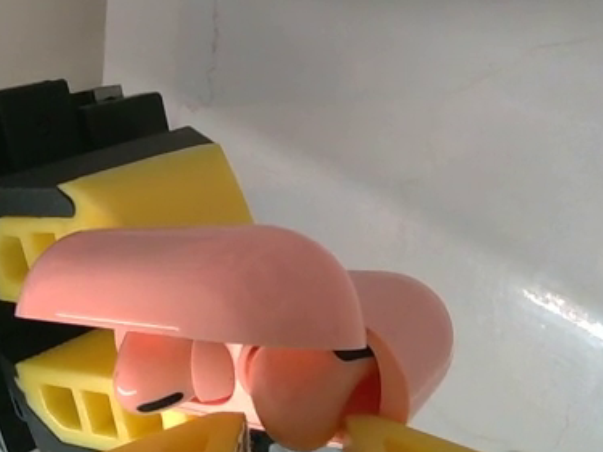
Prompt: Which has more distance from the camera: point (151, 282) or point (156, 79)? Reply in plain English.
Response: Point (156, 79) is further away.

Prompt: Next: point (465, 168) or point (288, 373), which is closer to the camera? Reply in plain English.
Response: Point (288, 373) is closer.

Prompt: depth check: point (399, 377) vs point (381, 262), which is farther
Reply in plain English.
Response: Point (381, 262).

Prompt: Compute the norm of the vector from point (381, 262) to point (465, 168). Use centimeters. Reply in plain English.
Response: The distance is about 8.0 centimeters.

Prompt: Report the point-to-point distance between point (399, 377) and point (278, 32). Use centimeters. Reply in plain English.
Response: Around 35.1 centimeters.

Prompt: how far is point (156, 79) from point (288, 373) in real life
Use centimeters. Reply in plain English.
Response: Around 49.3 centimeters.

